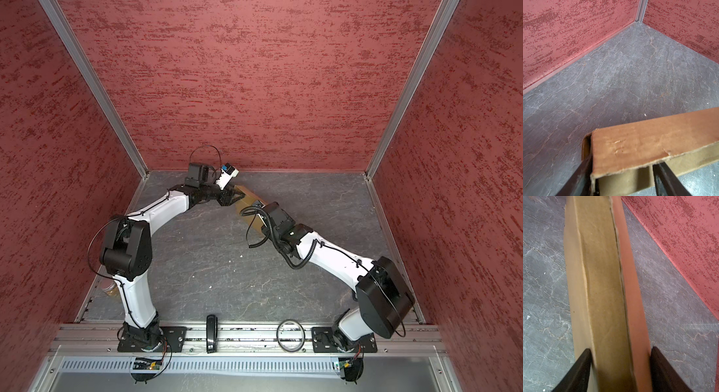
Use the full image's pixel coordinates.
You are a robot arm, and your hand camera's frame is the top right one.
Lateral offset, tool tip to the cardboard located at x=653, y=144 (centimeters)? Estimate: 2.8 cm to the right.
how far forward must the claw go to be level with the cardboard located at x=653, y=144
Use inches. About 0.3 in, forward only.
